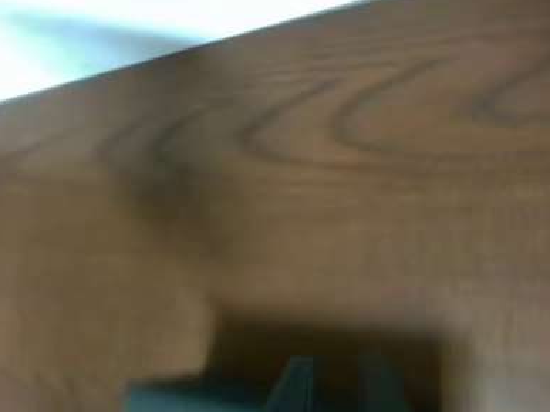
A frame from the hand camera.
1. Camera-to-surface at <549, 263> range? Round it.
28 centimeters.
2. Camera-to-surface at <537, 165> range? Round it.
29 centimeters.
3. Camera-to-surface at <542, 191> range? Round it.
29 centimeters.
4. Camera-to-surface at <250, 24> range? Round it.
44 centimeters.
